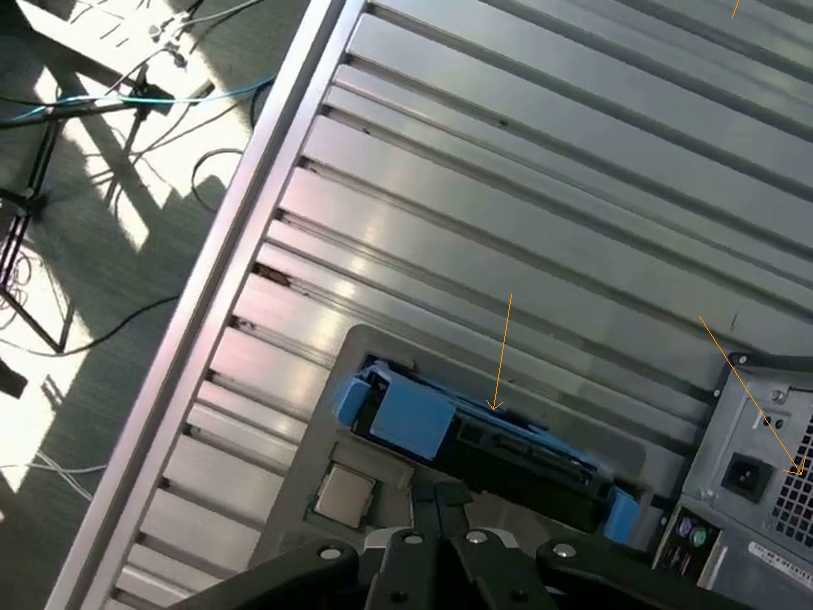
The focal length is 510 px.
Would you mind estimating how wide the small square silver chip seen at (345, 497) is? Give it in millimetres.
33 millimetres
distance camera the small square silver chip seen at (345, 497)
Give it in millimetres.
323 millimetres
